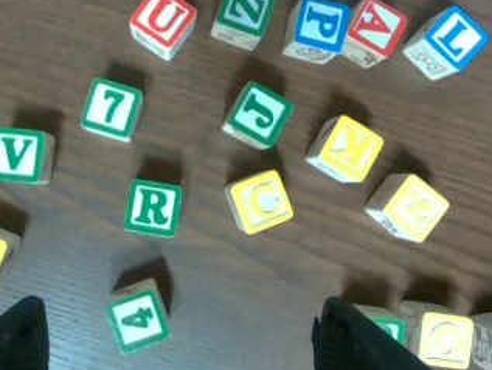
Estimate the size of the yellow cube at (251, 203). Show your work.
Actual size ≈ 3.1 cm
Edges: (233, 211), (284, 192)
Size in the image = √((284 − 233)² + (211 − 192)²) = 54 px
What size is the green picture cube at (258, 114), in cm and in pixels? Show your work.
Actual size ≈ 3.4 cm
Edges: (245, 142), (270, 91)
Size in the image = √((270 − 245)² + (142 − 91)²) = 57 px
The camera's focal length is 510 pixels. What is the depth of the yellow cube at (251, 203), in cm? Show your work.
Distance = focal length × actual size / size in the image = 510 × 3.1 / 54 = 29.3 cm
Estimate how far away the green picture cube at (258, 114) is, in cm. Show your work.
Distance = focal length × actual size / size in the image = 510 × 3.4 / 57 = 30.4 cm
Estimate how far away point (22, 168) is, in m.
0.29
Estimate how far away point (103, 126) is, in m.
0.29
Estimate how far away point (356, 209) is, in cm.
32.3
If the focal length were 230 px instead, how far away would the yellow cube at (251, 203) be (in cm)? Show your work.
Distance = focal length × actual size / size in the image = 230 × 3.1 / 54 = 13.2 cm
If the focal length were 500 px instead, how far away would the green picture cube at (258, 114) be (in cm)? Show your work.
Distance = focal length × actual size / size in the image = 500 × 3.4 / 57 = 29.8 cm
